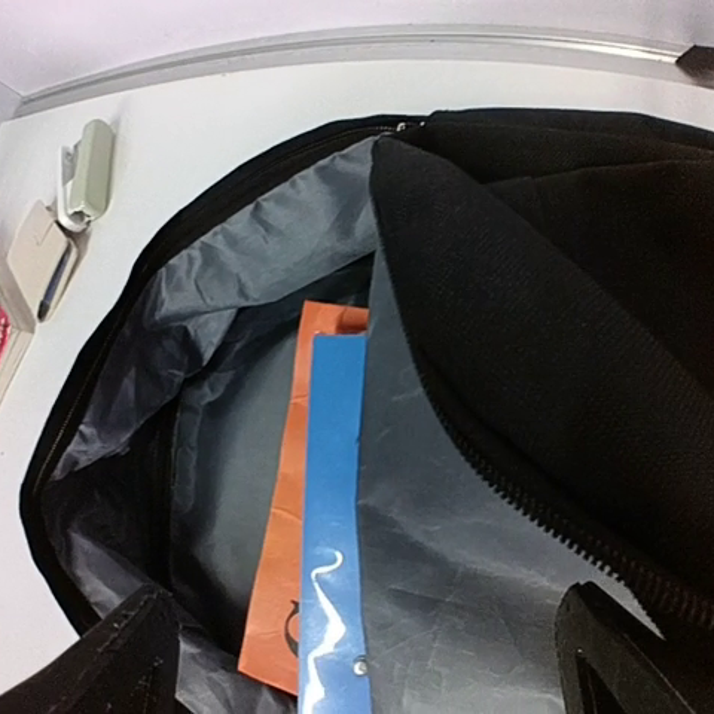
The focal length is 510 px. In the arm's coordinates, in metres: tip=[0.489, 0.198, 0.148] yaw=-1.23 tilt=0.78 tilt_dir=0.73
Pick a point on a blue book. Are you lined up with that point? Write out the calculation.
Blue book: at (333, 683)
Going straight down, the gripper lands at: (439, 574)
Error right in the picture ≈ -0.051 m
Error up in the picture ≈ -0.054 m
Picture right, in the arm's axes = (cos(yaw), sin(yaw)) = (cos(-1.23), sin(-1.23)) = (0.334, -0.942)
Picture up, in the arm's axes = (-sin(yaw), cos(yaw)) = (0.942, 0.334)
Move = error right × picture right + error up × picture up = -0.051 × (0.334, -0.942) + (-0.054) × (0.942, 0.334) = (-0.068, 0.030) m
New position = tip + move = (0.489, 0.198) + (-0.068, 0.030) = (0.421, 0.228) m
Distance to move = √((-0.068)² + 0.030²) = 0.074 m
Lined up (within 0.02 m)? 0.074 ≥ 0.02, so no
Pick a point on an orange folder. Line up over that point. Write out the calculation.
Orange folder: at (271, 635)
Going straight down, the gripper lands at: (439, 574)
Error right in the picture ≈ -0.089 m
Error up in the picture ≈ -0.044 m
Picture right, in the arm's axes = (cos(yaw), sin(yaw)) = (cos(-1.23), sin(-1.23)) = (0.334, -0.942)
Picture up, in the arm's axes = (-sin(yaw), cos(yaw)) = (0.942, 0.334)
Move = error right × picture right + error up × picture up = -0.089 × (0.334, -0.942) + (-0.044) × (0.942, 0.334) = (-0.071, 0.069) m
New position = tip + move = (0.489, 0.198) + (-0.071, 0.069) = (0.418, 0.267) m
Distance to move = √((-0.071)² + 0.069²) = 0.099 m
Lined up to begin with (within 0.02 m)? 0.099 ≥ 0.02, so no
